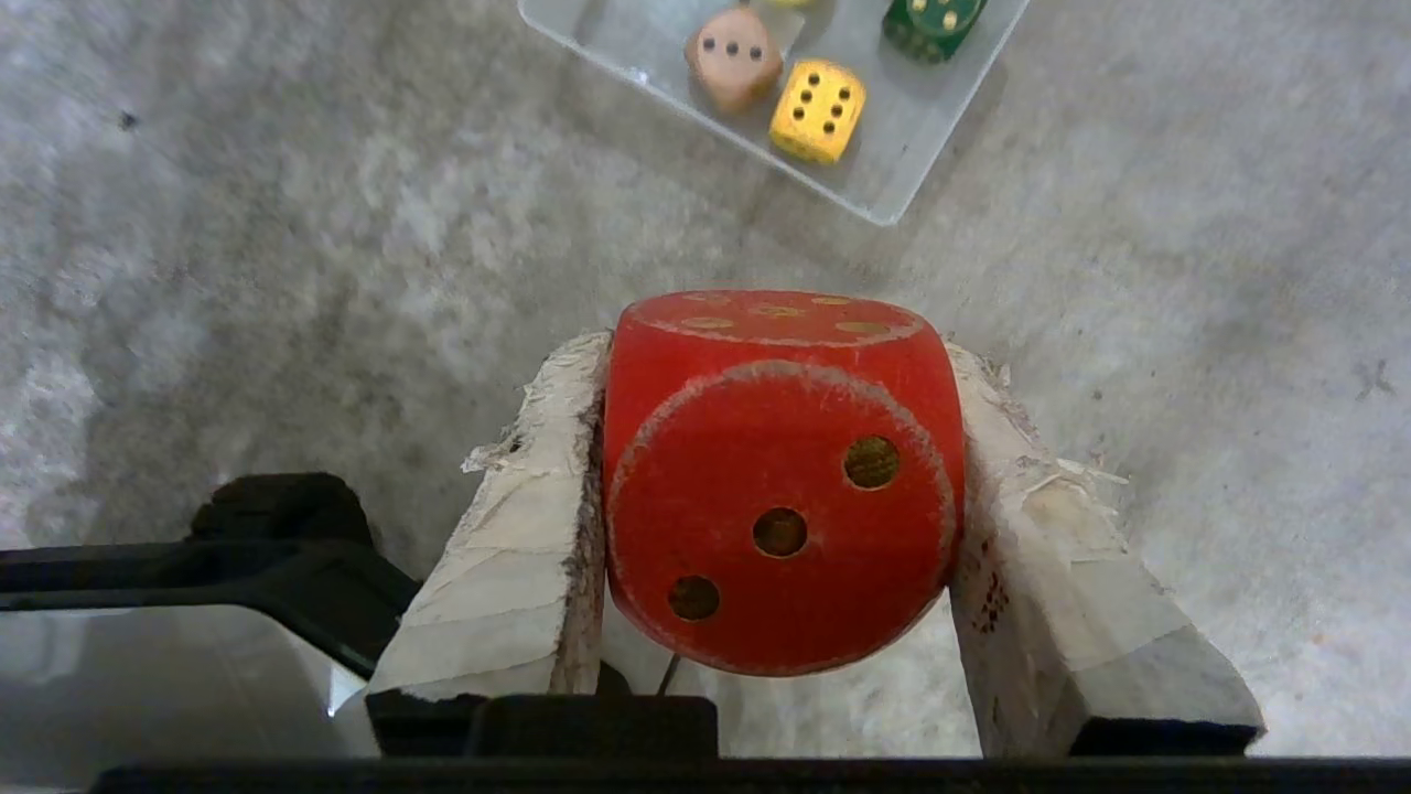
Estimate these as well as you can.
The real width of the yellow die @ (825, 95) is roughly 50mm.
